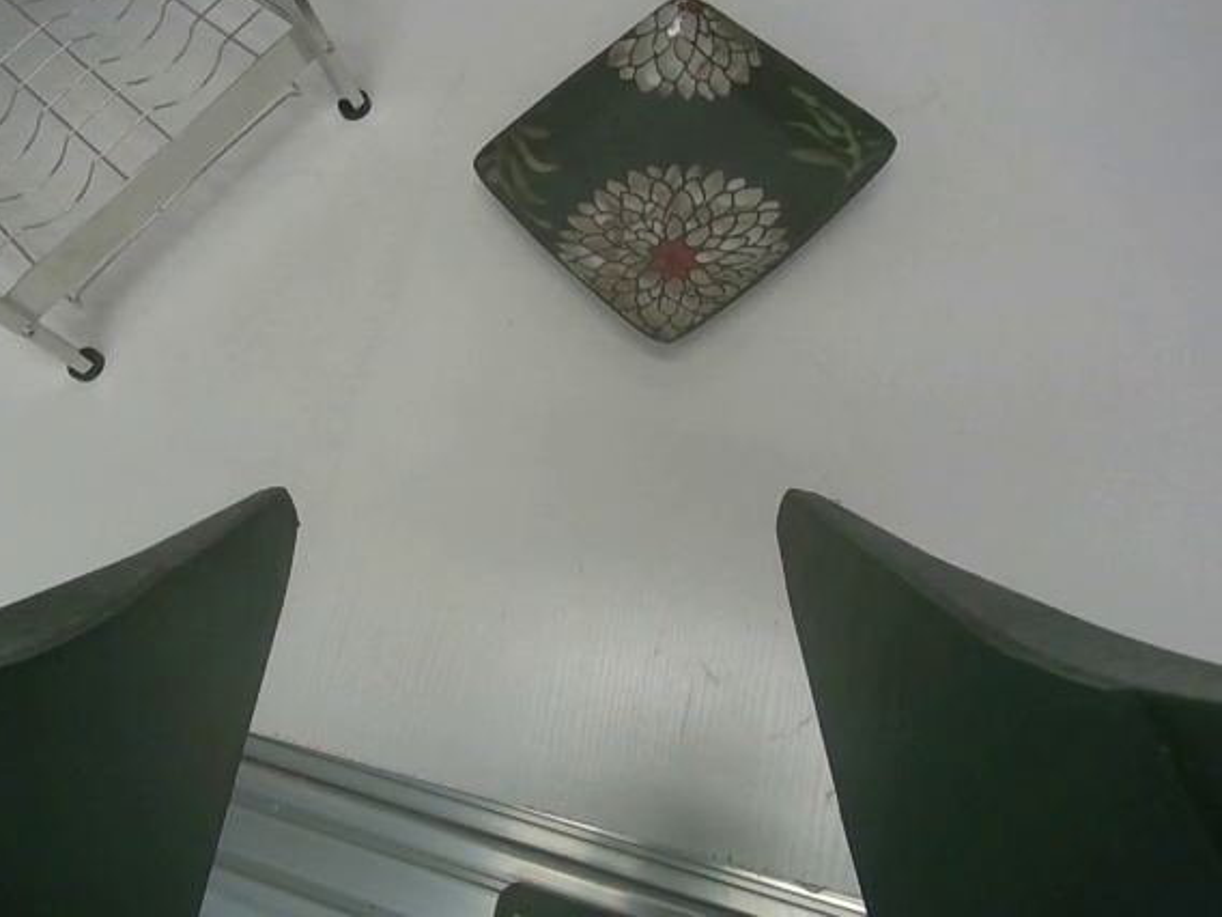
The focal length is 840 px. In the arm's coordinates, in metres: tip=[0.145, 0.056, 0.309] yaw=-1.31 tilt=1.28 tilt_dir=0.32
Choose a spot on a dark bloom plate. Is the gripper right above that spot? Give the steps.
Dark bloom plate: at (689, 158)
Spot straight below the gripper: (643, 674)
Error right in the picture: about 0.044 m
Error up in the picture: about 0.309 m
Picture right, in the arm's axes = (cos(yaw), sin(yaw)) = (cos(-1.31), sin(-1.31)) = (0.258, -0.966)
Picture up, in the arm's axes = (-sin(yaw), cos(yaw)) = (0.966, 0.258)
Move = error right * picture right + error up * picture up = 0.044 * (0.258, -0.966) + 0.309 * (0.966, 0.258) = (0.310, 0.037) m
Goal = tip + move = (0.145, 0.056) + (0.310, 0.037) = (0.455, 0.093) m
Distance to move = sqrt(0.310^2 + 0.037^2) = 0.312 m
Lined up (within 0.02 m)? 0.312 >= 0.02, so no
